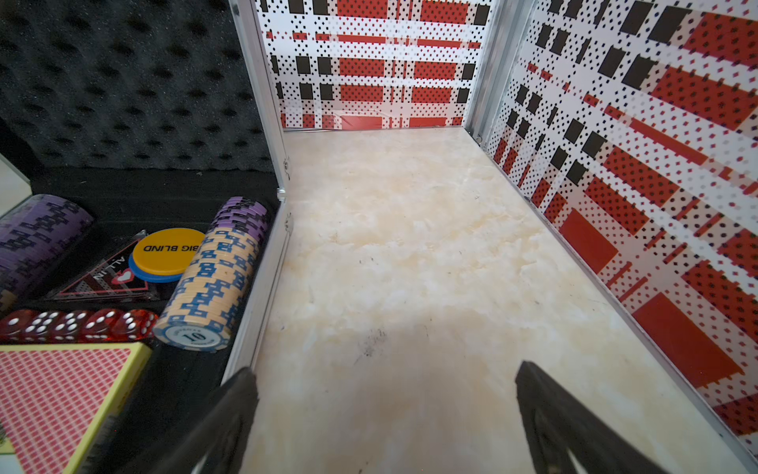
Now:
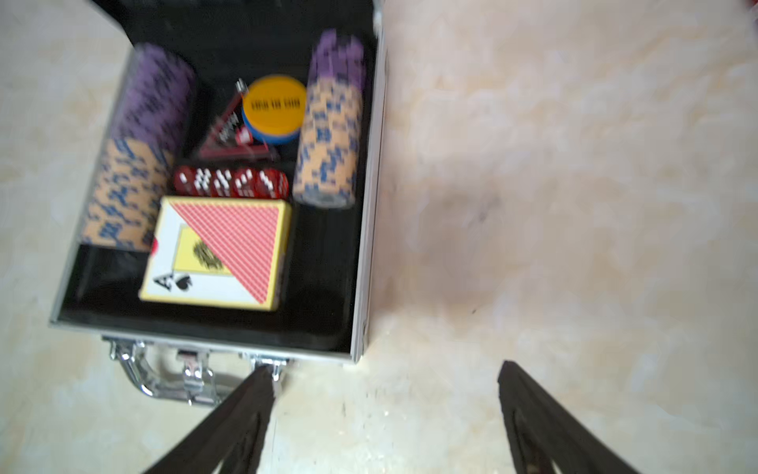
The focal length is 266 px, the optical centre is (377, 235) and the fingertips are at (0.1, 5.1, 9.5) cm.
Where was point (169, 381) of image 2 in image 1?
out of view
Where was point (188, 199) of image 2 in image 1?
[8, 346]
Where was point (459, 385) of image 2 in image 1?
out of view
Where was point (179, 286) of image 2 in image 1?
out of view
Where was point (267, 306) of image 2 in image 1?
out of view
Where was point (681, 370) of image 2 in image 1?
out of view
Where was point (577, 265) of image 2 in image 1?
[460, 396]
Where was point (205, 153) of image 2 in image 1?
[65, 293]
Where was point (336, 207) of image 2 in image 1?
[208, 347]
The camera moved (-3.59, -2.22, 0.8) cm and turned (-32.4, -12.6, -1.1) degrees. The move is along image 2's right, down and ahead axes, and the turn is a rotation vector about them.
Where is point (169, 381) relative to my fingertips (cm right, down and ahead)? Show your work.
Match in image 1: out of view, so can't triangulate
Depth ≈ 18.3 cm
Right of the camera ≈ -14.4 cm
Down from the camera ≈ 9.4 cm
Offset = (right, down, depth) - fingertips = (-14.4, 9.4, 18.3) - (0.1, 5.1, 9.5) = (-14.5, 4.3, 8.8) cm
Would the fingertips close on that exact spot? no
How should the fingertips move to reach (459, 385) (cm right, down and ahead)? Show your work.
Match in image 1: out of view, so can't triangulate
Depth ≈ 16.3 cm
Right of the camera ≈ 5.1 cm
Down from the camera ≈ 8.6 cm
Offset = (right, down, depth) - fingertips = (5.1, 8.6, 16.3) - (0.1, 5.1, 9.5) = (5.0, 3.5, 6.8) cm
Would the fingertips close on that exact spot? no
